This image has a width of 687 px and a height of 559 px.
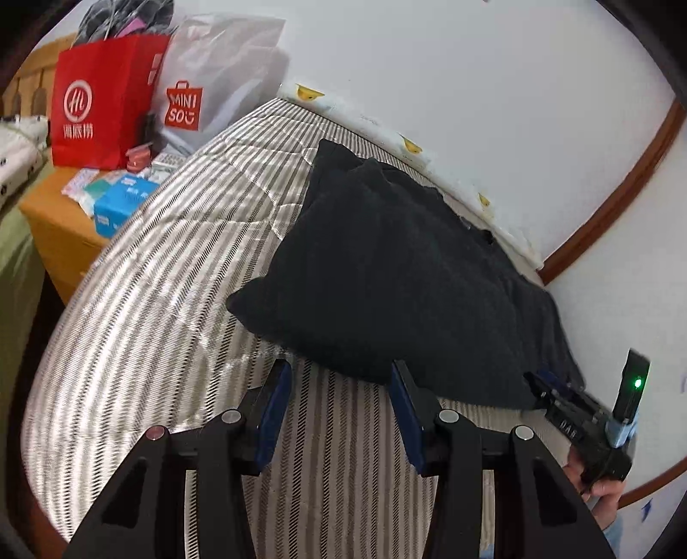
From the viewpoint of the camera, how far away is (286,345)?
0.448 ft

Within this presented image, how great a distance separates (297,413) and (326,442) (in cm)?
2.1

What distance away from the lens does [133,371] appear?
9.0 centimetres

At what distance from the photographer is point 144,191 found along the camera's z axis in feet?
0.864

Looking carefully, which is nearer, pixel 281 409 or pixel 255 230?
pixel 281 409

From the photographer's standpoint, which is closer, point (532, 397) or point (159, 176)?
point (532, 397)

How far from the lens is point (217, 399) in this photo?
106 mm

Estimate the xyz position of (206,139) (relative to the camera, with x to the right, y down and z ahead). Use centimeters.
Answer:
(-24.6, -28.9, 37.5)

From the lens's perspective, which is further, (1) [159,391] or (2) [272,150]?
(2) [272,150]

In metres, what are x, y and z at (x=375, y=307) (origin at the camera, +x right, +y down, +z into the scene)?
(0.021, 0.006, 0.159)

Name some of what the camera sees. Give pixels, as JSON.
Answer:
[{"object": "sweatshirt", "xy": [385, 266]}, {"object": "wooden bedside cabinet", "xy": [56, 232]}, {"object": "grey Miniso bag", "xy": [206, 86]}, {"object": "white wall", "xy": [472, 86]}, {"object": "blue box", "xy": [121, 202]}, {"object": "red paper bag", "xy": [101, 99]}]

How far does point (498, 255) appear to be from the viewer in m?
0.409

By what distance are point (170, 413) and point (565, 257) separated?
1.035m

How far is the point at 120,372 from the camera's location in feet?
0.282

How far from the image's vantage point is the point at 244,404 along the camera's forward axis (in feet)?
0.274

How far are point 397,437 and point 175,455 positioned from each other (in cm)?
12.6

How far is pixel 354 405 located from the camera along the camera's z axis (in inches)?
5.60

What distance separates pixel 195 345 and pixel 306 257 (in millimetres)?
80
